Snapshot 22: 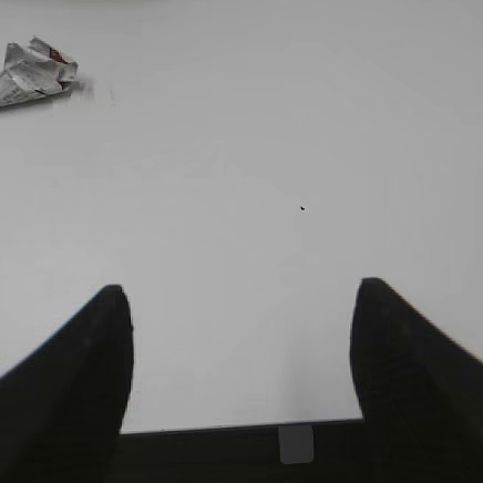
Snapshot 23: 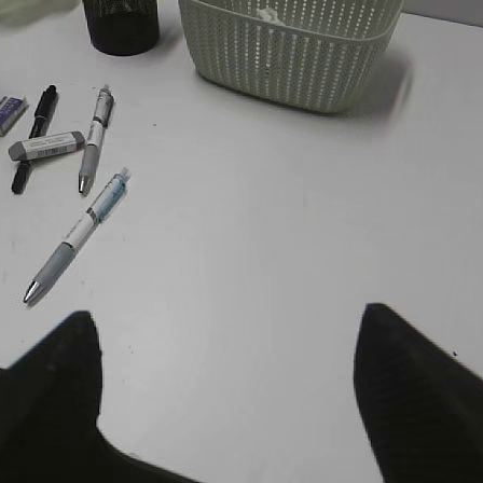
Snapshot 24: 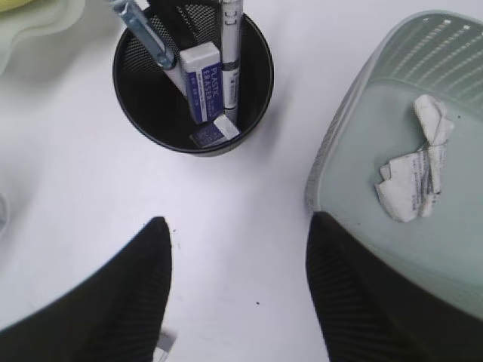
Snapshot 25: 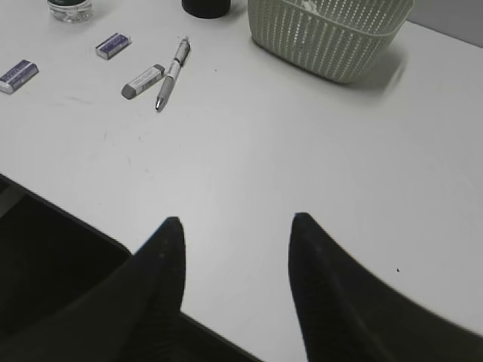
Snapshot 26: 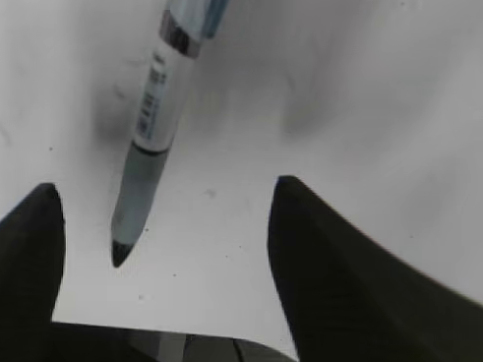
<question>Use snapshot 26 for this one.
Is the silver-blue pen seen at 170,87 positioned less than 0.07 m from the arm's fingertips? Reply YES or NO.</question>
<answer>YES</answer>
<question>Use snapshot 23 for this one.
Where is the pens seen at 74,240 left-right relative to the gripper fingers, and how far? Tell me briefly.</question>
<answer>Should be 0.116 m left.</answer>
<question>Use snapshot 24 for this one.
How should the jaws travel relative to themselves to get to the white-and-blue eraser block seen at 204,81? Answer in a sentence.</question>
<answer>Head 0.017 m left, 0.032 m up and 0.106 m forward.</answer>
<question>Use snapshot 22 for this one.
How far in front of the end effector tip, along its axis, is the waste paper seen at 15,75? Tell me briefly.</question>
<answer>About 0.285 m along the axis.</answer>
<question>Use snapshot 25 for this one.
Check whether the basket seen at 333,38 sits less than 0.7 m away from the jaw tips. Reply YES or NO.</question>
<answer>YES</answer>
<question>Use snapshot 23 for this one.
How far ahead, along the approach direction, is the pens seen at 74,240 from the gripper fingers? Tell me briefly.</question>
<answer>Approximately 0.277 m.</answer>
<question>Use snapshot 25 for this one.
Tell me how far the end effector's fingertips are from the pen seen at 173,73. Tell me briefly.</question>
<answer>0.397 m away.</answer>
